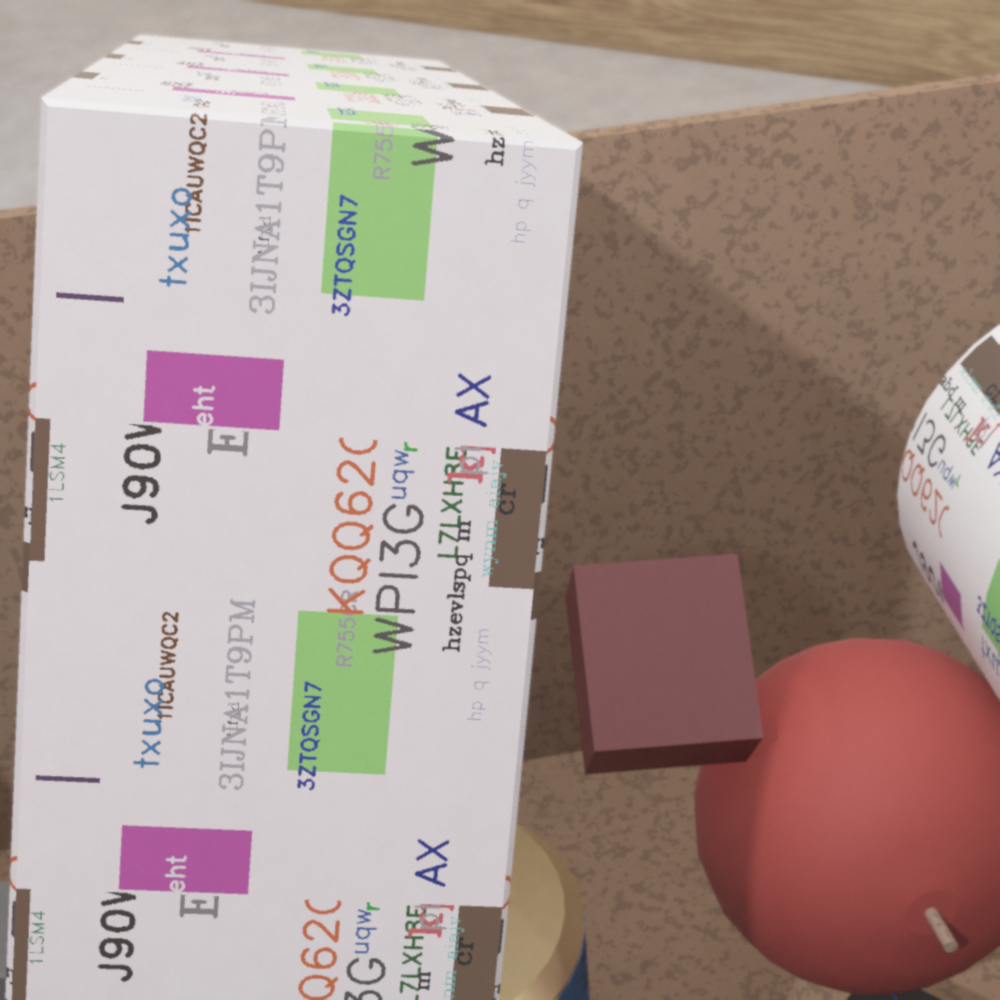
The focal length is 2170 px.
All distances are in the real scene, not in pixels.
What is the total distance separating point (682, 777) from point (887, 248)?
14.3 centimetres

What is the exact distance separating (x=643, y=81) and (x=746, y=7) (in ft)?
0.608

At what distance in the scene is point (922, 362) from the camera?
1.685 ft

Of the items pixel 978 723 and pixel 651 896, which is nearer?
pixel 978 723

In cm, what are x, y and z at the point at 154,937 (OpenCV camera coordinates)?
(-4.2, 5.3, 26.3)

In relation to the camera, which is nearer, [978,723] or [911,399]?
[978,723]

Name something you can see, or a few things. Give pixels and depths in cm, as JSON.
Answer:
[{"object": "block", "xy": [662, 664], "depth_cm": 40.2}]

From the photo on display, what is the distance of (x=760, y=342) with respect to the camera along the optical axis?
1.649ft

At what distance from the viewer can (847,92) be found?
10.340 ft

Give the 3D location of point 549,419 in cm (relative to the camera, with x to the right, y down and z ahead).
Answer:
(0.6, -0.9, 25.2)

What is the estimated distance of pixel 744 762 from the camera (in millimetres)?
416

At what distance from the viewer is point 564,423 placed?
504 mm

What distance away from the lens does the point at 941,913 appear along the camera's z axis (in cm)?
40.6

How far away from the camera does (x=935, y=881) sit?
0.403 meters

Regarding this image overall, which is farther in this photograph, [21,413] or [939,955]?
[21,413]

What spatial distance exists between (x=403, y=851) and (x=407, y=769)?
0.011 meters

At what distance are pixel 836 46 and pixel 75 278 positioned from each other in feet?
9.983

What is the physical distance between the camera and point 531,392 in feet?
0.824
